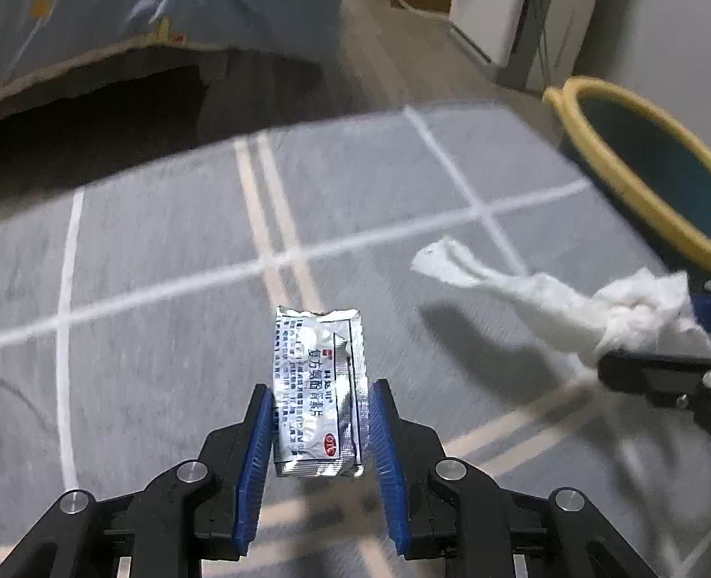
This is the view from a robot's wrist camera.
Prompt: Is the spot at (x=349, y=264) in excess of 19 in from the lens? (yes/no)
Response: no

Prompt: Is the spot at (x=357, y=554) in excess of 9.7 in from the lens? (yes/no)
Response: no

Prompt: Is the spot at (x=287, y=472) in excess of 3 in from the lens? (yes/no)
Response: yes

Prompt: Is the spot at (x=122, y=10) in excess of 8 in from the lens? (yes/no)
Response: yes

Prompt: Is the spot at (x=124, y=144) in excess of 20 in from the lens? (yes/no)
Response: yes

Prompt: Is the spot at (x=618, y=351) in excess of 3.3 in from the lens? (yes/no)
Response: yes

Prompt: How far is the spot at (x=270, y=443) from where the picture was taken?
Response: 4.2 in

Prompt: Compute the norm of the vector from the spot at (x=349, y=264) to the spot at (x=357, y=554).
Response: 5.4 in

